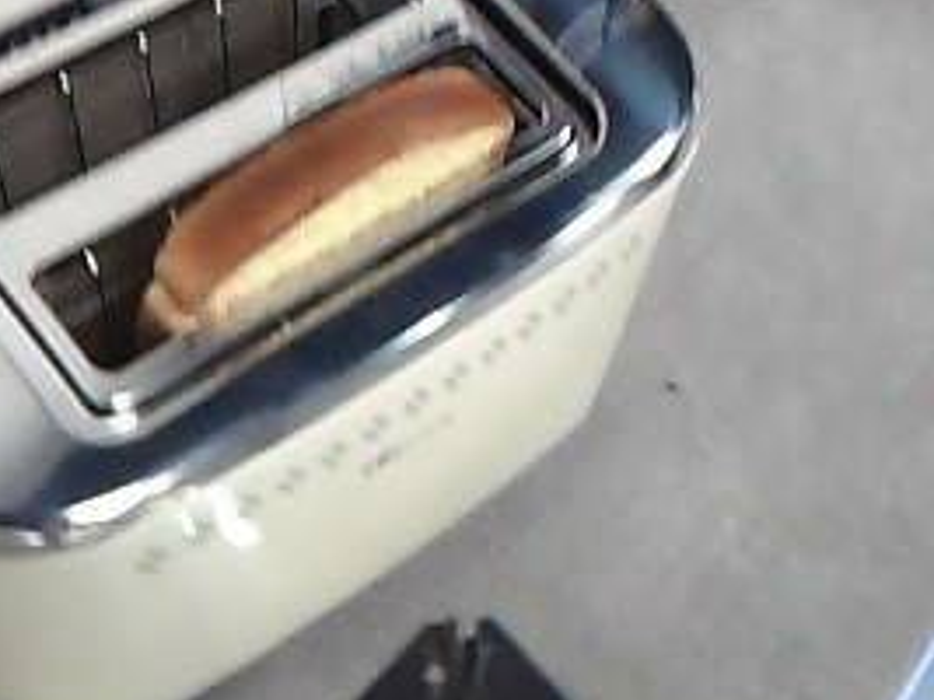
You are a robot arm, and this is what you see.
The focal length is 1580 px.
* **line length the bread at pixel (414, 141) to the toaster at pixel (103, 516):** 5 inches.
